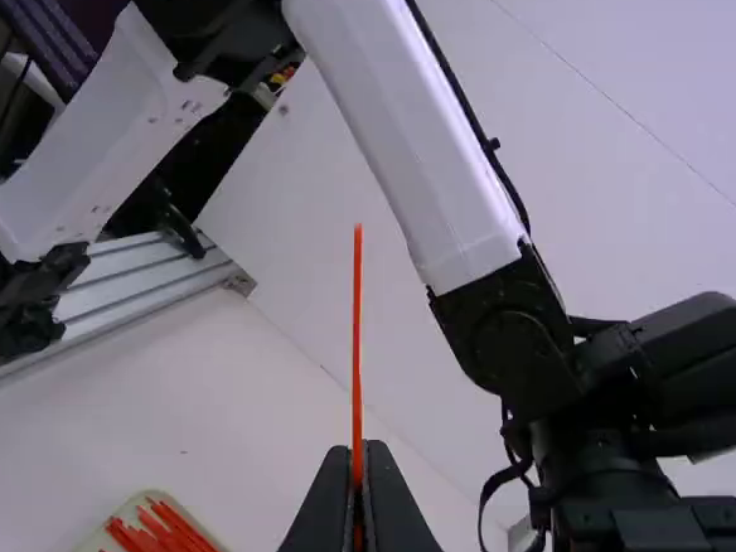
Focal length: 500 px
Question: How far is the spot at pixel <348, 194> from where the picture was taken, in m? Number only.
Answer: 0.798

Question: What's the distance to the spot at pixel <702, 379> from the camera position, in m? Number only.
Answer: 0.223

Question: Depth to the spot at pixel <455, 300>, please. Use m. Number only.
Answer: 0.246

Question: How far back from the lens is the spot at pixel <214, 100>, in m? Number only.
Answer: 0.313

